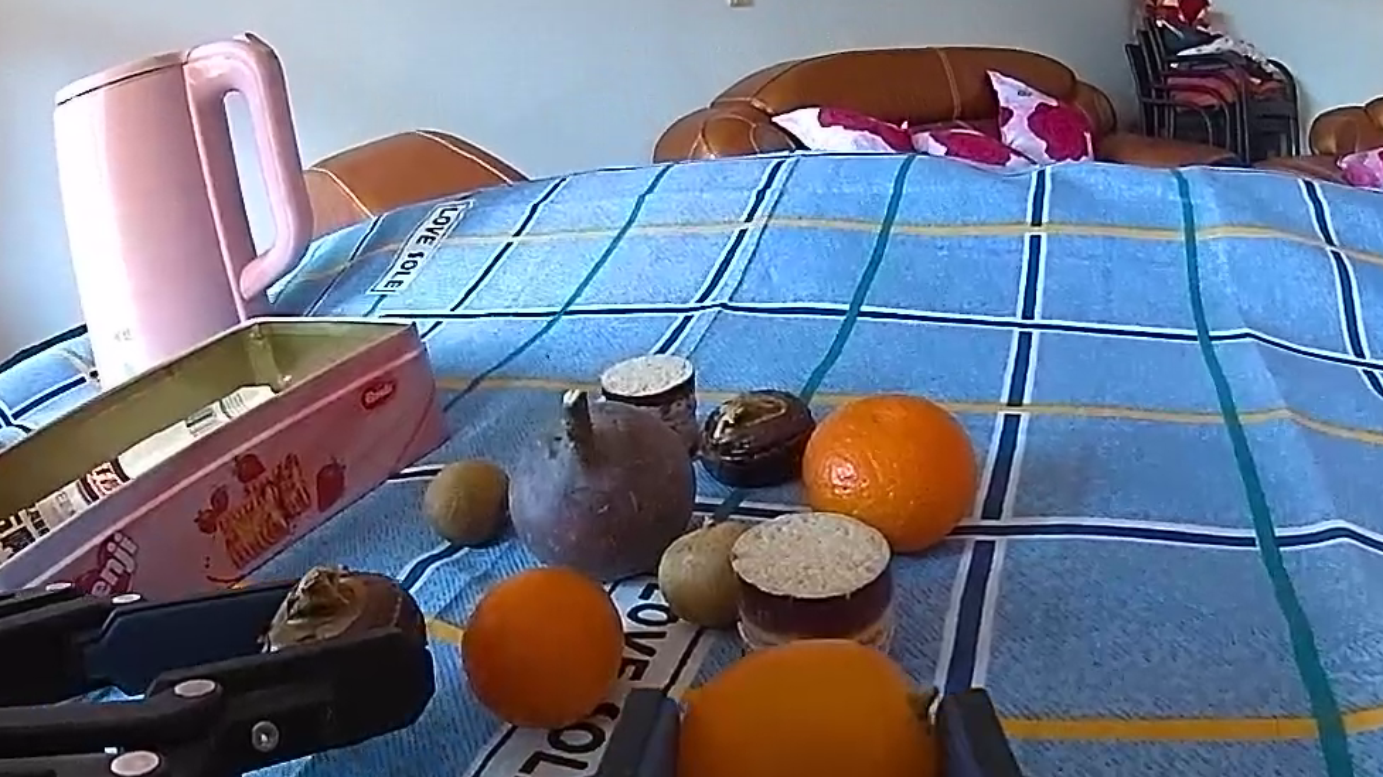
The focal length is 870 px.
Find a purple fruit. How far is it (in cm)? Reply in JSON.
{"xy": [605, 493], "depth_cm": 21.0}
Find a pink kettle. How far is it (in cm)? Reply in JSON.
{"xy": [171, 269], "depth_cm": 42.6}
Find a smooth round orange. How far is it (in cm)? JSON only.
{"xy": [808, 755], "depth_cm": 10.7}
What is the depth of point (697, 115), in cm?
254.5
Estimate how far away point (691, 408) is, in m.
0.290
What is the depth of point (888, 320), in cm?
37.6
